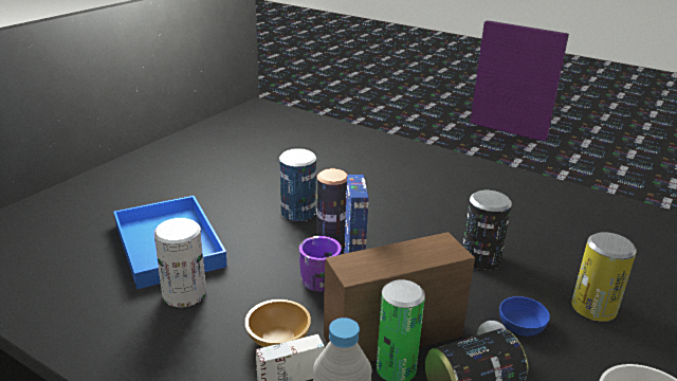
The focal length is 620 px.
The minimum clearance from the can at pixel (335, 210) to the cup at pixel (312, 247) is 5.4 cm.
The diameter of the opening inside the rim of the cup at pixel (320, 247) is 5.7 cm.
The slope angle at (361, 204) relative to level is 90°.
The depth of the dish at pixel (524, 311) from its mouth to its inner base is 2.0 cm.
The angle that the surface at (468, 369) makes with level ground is 39°.
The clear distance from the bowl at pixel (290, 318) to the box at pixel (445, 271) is 1.9 cm.
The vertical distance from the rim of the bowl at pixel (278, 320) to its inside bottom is 3.0 cm.
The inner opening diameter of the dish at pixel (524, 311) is 6.8 cm.
